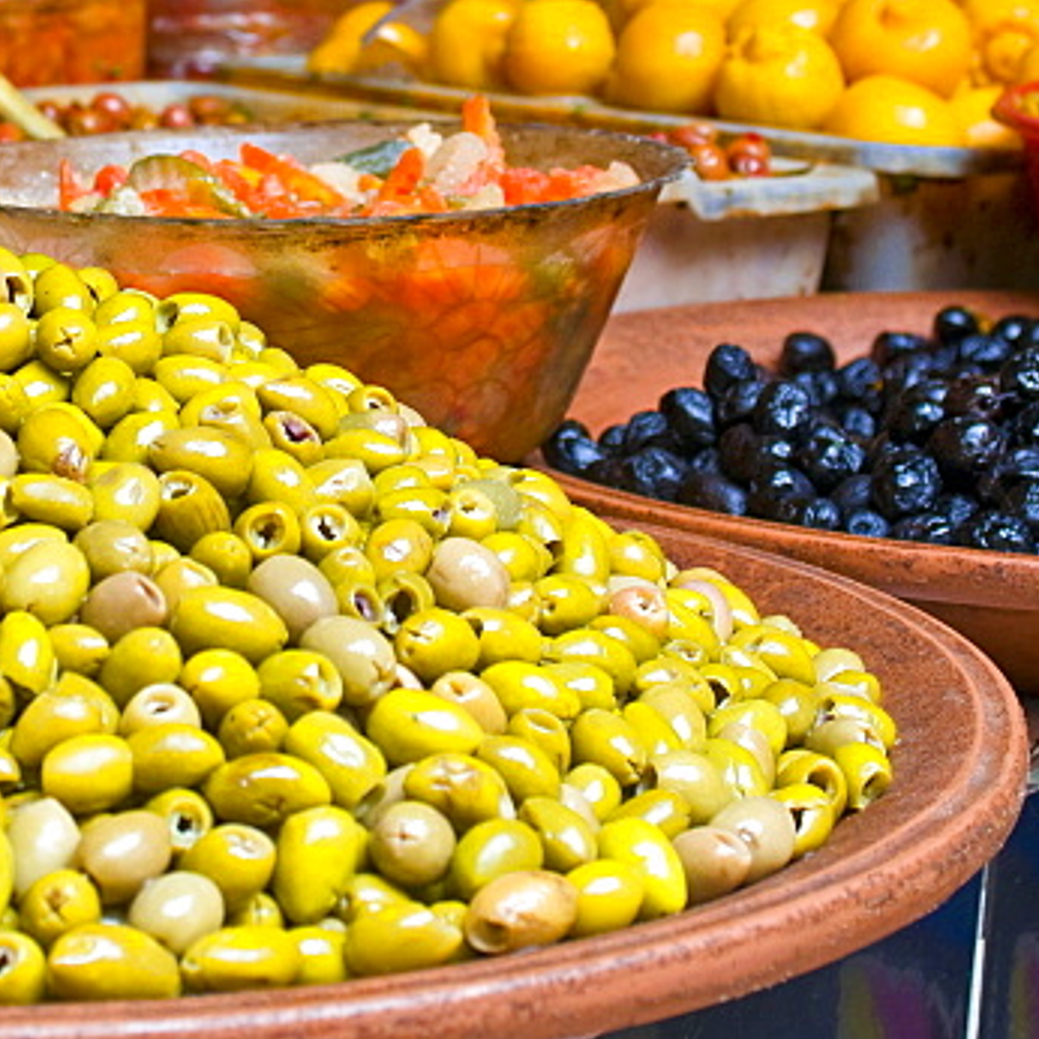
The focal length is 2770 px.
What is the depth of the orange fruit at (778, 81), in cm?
237.9
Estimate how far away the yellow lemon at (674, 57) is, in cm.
245.1
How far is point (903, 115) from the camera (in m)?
2.348
